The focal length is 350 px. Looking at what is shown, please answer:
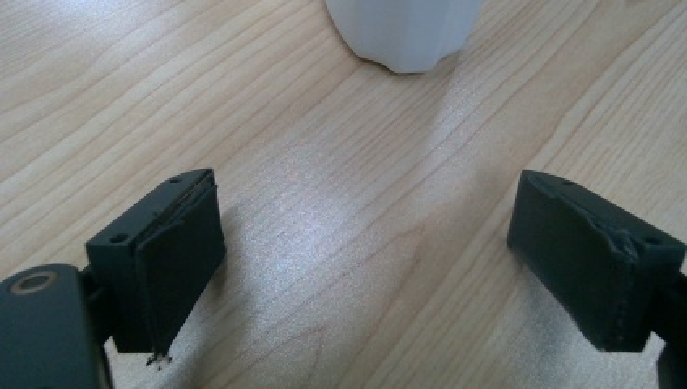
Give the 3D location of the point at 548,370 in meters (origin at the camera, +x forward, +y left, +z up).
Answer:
(0.089, -0.052, -0.045)

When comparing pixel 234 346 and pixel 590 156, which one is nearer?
pixel 234 346

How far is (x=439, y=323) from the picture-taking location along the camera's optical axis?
9.3 cm

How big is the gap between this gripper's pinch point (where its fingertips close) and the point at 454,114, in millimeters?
43

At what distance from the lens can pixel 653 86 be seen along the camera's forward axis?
5.07 inches

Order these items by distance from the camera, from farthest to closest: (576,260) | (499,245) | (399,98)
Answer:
1. (399,98)
2. (499,245)
3. (576,260)

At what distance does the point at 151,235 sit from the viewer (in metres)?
0.06

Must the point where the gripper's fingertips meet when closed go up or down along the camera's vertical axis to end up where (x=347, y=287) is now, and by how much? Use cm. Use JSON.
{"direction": "down", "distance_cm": 2.4}

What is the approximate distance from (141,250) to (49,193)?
0.07 meters

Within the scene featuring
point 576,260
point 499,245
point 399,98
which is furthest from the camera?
point 399,98

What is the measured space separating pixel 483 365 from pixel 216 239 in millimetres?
75

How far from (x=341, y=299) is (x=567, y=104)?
0.344 feet

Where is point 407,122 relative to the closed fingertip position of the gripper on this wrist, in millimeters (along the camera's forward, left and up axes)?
(8, -12, 27)

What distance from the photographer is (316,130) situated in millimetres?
118

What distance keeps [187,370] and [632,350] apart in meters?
0.10

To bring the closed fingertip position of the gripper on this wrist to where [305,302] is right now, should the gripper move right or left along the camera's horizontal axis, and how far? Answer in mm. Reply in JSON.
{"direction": "left", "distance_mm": 20}

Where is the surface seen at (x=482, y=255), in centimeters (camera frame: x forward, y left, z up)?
(10.1, -4.0, -1.7)

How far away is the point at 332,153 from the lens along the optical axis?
0.11m

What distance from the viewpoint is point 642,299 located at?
0.06m

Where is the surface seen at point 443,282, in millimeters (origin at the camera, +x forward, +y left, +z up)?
(98, -28, -24)

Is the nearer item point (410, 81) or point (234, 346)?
point (234, 346)

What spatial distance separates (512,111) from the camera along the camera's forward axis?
0.12 m

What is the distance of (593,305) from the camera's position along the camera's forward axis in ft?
0.23

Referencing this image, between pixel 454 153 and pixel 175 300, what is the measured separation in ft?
0.30

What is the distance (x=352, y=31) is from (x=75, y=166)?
0.10 m

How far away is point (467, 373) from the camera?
88mm
